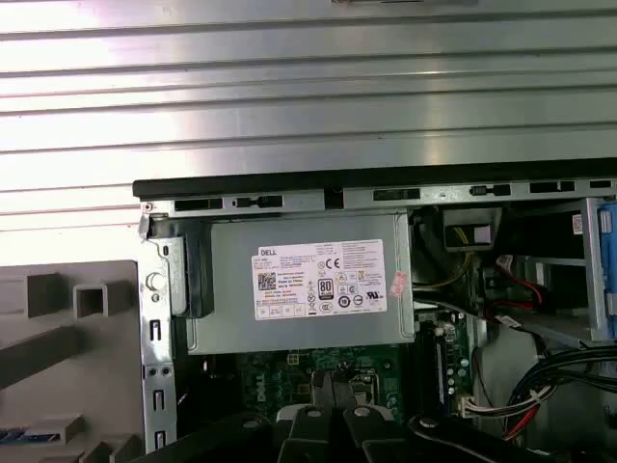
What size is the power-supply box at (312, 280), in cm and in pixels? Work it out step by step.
Real size: about 11.5 cm
Edges: (211, 286), (407, 275)
Size in the image = sqrt((407 - 211)^2 + (286 - 275)^2) = 196 px
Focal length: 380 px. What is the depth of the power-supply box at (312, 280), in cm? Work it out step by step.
Depth = focal length * real size / size in the image = 380 * 11.5 / 196 = 22.3 cm
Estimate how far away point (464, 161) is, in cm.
38.9
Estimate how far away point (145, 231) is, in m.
0.210
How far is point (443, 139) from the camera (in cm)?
39.0
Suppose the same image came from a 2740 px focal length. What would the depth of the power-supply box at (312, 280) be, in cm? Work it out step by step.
Depth = focal length * real size / size in the image = 2740 * 11.5 / 196 = 160.8 cm
